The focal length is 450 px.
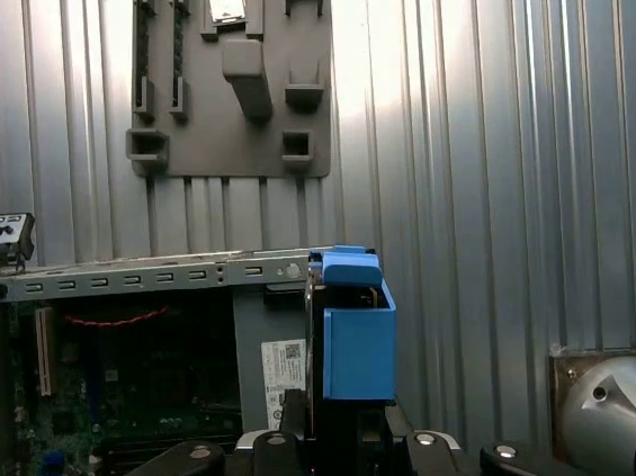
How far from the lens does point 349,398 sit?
11.9cm

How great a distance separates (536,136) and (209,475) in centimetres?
49.7

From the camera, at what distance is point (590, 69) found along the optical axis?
0.488 metres

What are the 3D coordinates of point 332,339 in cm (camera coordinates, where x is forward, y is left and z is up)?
(11.9, -0.4, -2.7)

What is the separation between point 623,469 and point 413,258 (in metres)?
0.271

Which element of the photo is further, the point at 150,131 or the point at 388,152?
the point at 388,152

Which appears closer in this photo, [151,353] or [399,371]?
[151,353]

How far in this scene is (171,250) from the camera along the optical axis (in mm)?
472

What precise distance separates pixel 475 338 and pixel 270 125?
1.043ft

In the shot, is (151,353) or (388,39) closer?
(151,353)

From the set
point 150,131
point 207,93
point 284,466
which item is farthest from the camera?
point 207,93

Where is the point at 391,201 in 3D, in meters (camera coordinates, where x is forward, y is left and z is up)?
(0.480, -0.079, 0.039)

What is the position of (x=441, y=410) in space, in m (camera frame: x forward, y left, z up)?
(0.482, -0.134, -0.187)

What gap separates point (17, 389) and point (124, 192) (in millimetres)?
227

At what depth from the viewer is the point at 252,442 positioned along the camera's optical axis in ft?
0.372

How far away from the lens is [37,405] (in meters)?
0.448

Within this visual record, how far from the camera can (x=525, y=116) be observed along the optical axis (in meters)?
0.485

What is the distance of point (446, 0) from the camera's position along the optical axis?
18.99 inches

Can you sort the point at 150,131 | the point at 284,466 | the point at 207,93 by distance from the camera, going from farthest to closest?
the point at 207,93
the point at 150,131
the point at 284,466

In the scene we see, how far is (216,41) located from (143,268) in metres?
0.282

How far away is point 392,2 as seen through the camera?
0.480m

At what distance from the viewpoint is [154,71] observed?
0.461m

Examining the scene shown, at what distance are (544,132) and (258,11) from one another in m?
0.334
